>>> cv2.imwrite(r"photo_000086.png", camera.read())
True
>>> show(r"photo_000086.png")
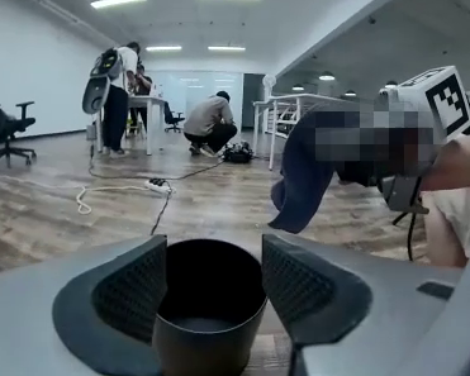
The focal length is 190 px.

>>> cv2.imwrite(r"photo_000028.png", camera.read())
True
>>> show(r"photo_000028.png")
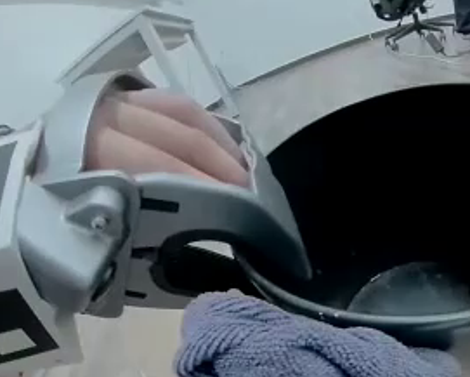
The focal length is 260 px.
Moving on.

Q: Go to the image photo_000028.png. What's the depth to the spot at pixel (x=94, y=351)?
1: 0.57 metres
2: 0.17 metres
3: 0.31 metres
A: 1
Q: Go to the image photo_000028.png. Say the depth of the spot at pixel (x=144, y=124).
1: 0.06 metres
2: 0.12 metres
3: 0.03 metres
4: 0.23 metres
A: 2
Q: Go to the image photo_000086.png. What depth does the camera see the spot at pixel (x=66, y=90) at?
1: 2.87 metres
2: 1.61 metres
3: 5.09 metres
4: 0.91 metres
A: 1
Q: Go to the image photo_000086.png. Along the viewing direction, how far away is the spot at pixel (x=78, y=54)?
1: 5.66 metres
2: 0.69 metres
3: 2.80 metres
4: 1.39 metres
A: 3
